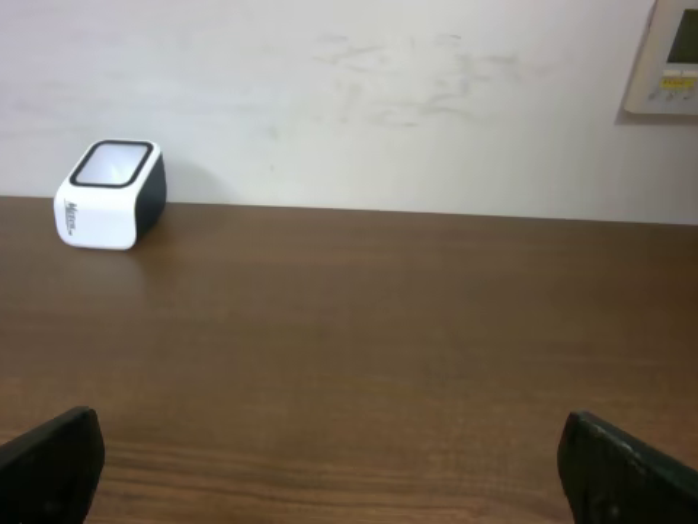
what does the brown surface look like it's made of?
it looks like wood, or something with a wood-grain finish.

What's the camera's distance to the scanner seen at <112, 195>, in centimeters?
48.5 cm

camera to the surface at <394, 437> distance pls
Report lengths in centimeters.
30.9 cm

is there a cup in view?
no, there's no cup in view.

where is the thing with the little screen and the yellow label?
it's on the white wall at the upper right, above the brown surface.

